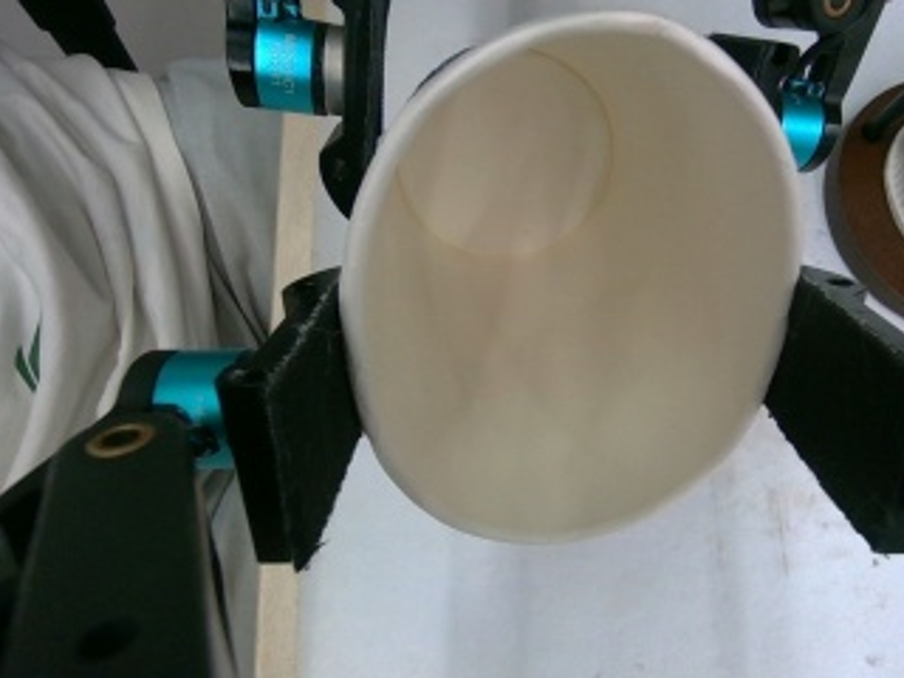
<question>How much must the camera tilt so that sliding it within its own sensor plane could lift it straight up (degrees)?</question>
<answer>77°.</answer>
